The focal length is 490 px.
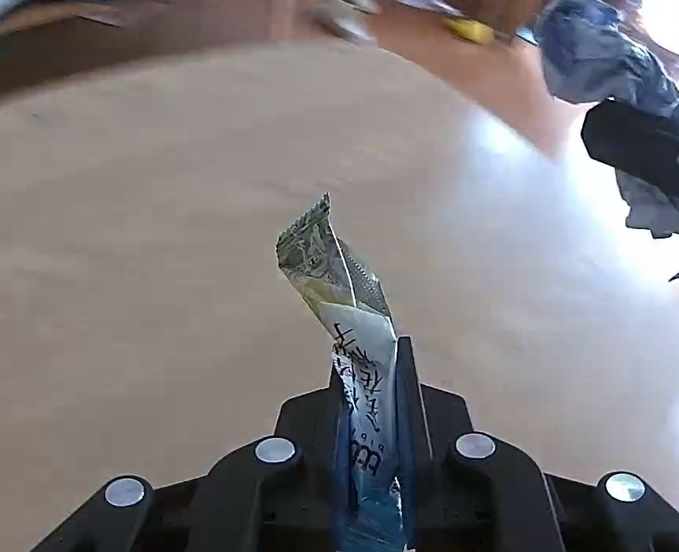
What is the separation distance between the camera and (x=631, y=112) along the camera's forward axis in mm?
114

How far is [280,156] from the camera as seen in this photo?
0.357 m

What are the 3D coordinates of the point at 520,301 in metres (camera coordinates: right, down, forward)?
(0.123, 0.019, 0.316)

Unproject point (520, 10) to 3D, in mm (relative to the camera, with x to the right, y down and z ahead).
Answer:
(746, -1093, 1692)

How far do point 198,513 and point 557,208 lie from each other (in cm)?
40.5

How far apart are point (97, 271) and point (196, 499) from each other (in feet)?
0.755

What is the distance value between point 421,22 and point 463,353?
1842 mm

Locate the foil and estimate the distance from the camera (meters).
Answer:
(610, 55), 0.113 meters

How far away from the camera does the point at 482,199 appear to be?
376 mm

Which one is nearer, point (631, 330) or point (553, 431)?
point (553, 431)

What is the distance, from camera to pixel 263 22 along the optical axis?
1466mm

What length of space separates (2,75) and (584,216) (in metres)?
1.414

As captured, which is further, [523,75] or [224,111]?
[523,75]

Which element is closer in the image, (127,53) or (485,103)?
(127,53)

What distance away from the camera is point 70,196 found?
28.9 cm

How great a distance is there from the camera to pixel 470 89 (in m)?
1.445

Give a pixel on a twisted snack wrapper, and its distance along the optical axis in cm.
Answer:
(354, 356), 10.6 cm

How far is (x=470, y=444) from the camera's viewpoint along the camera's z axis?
79mm

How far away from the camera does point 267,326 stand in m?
0.266

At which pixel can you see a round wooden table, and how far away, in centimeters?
(12,291), 23.7 centimeters
